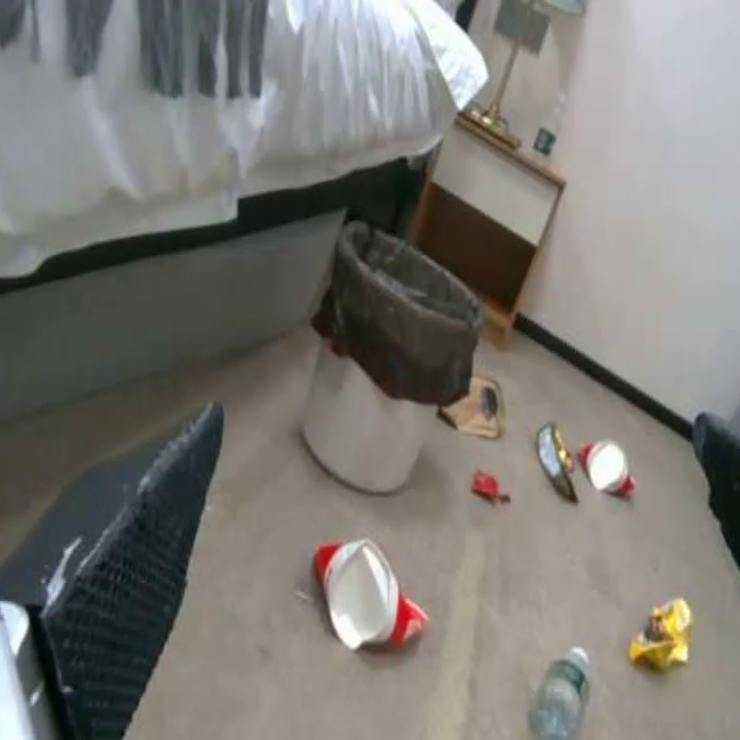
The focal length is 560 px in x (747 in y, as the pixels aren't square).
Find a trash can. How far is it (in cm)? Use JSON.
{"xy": [399, 322], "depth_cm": 78.1}
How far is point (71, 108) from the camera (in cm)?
44.3
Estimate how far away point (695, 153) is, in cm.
176.5
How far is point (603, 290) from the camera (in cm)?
195.8
